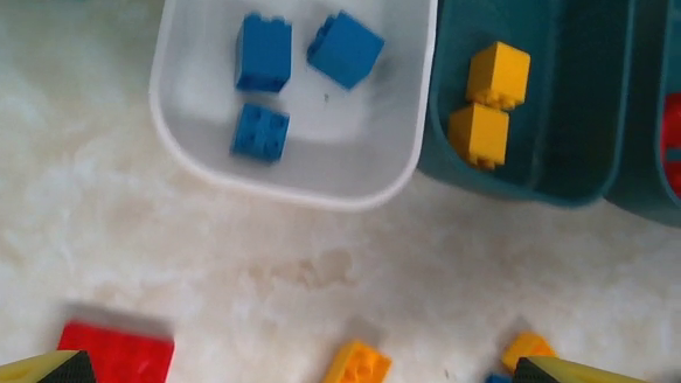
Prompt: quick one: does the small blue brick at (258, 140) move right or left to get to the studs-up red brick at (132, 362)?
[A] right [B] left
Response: [B]

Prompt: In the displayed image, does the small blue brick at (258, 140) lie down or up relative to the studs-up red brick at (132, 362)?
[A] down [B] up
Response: [B]

